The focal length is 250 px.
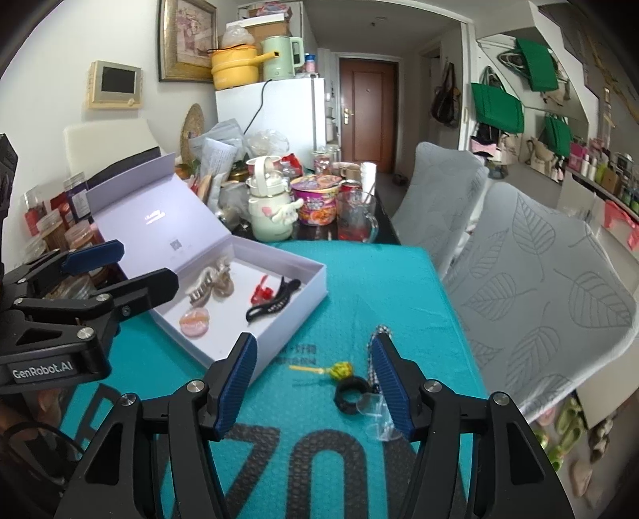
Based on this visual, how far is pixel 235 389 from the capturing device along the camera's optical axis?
8.2 cm

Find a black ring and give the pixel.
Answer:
[350, 395]

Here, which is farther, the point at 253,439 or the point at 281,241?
the point at 281,241

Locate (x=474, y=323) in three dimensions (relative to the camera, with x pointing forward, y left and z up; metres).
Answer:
(0.420, -0.329, -0.104)

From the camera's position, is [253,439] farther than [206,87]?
No

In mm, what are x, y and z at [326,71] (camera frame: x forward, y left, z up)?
(2567, -167, 2784)

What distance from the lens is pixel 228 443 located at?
21.6 centimetres

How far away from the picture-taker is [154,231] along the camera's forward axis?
1.273 ft

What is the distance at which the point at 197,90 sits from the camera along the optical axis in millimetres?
808

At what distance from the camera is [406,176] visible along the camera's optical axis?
10.569 feet

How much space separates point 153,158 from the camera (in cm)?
42.9

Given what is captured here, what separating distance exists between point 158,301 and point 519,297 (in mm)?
513

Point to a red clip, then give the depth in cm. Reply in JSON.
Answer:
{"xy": [260, 294], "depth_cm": 39.2}

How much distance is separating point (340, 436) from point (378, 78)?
164.85 inches

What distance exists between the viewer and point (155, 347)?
12.65 inches

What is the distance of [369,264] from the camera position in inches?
18.07

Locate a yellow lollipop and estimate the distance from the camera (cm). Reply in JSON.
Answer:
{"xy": [332, 370], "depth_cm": 28.1}

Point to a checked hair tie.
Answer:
(371,359)

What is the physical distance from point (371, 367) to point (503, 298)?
316mm

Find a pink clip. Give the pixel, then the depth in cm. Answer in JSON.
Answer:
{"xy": [195, 321], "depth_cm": 34.6}

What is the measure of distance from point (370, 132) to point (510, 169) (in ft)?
8.16

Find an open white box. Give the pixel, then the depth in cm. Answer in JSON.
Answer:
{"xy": [293, 325], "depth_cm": 34.0}
